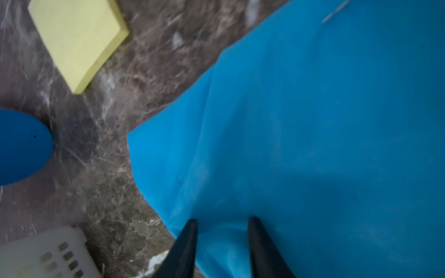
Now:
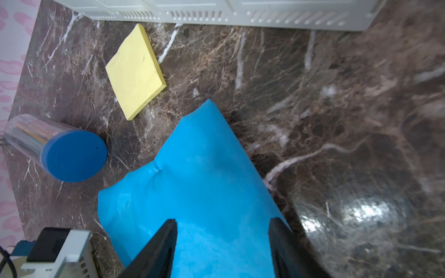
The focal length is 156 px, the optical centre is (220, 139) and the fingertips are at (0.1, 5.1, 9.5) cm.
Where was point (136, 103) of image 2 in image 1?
[84, 65]
